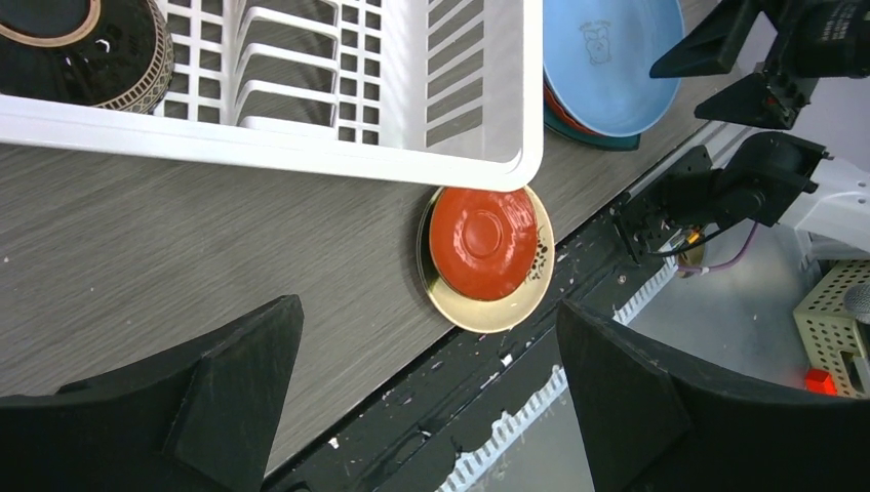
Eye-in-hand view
> Which direction, right or left, would you tug the bowl at pixel 85,48 to get it farther from the middle of the image?
left
> With pixel x increasing to the right, is the image centre's x minus the bowl at pixel 85,48's x-coordinate positive or negative?
positive
